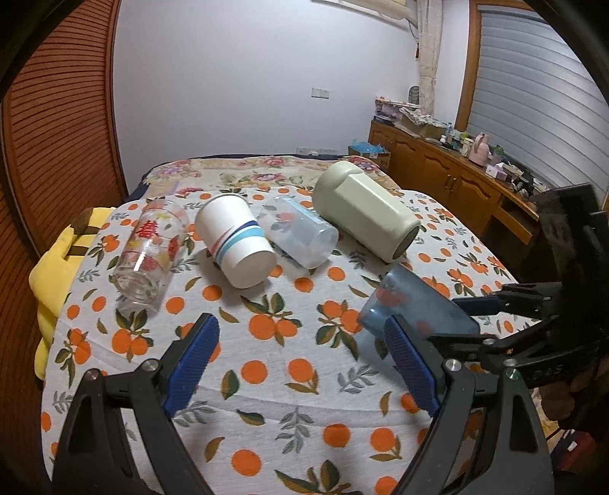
(1) Someone named the side of the paper cup at <227, 225> that the blue translucent cup at <402, 293> is on and got it right. Which side did they name, right or left?
Solution: right
(2) In this photo, which way should my eyes move to go from the blue translucent cup at <402, 293> to the paper cup at <227, 225>, right or left?
Solution: left
